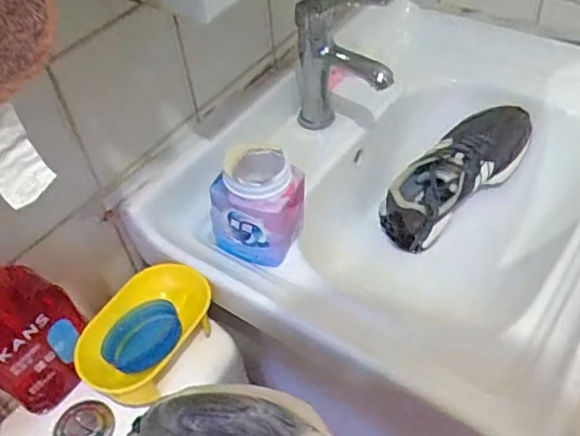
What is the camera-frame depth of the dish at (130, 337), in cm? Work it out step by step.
Edges: (195, 269), (99, 392)
Real size across the line of sight: about 15.8 cm
Size in pixels = sqrt((195 - 99)^2 + (392 - 269)^2) = 156 px
Focal length: about 590 px
Depth = focal length * real size / size in pixels = 590 * 15.8 / 156 = 59.8 cm
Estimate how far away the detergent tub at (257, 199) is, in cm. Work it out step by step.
Edges: (258, 145), (258, 265)
Real size across the line of sight: about 13.3 cm
Size in pixels = 265 - 145 = 120 px
Depth = focal length * real size / size in pixels = 590 * 13.3 / 120 = 65.4 cm
